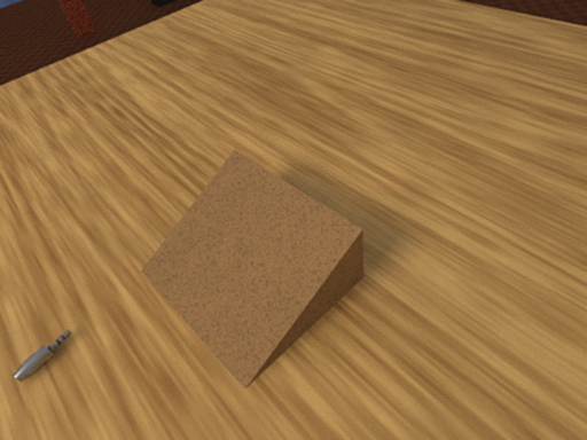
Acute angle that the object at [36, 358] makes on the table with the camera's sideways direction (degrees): 53°
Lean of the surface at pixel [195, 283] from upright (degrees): 65°
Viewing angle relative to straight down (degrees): 44°
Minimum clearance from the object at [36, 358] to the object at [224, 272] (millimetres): 54 millimetres
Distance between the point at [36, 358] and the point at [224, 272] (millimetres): 117 millimetres
